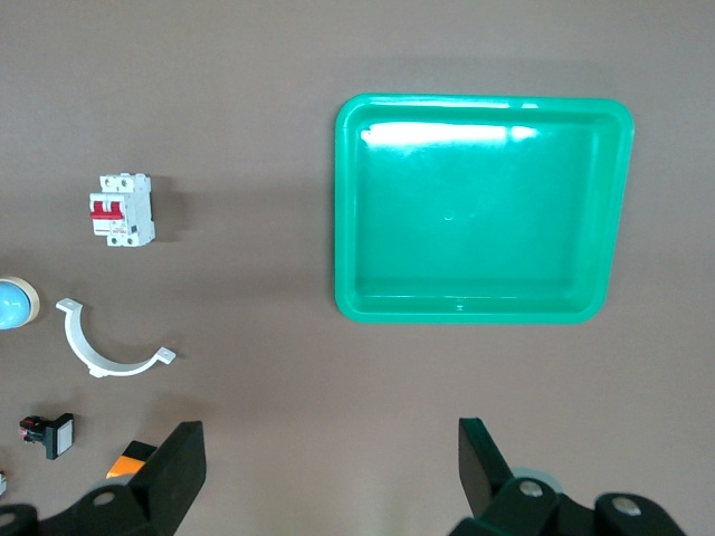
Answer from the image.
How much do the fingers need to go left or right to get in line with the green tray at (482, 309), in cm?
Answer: 16.6 centimetres to the right
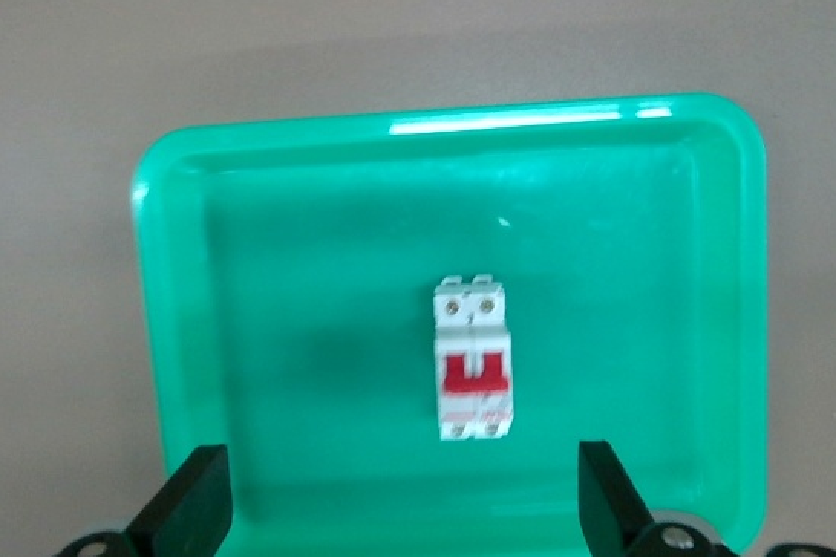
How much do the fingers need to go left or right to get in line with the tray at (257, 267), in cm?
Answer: 9.5 centimetres to the left
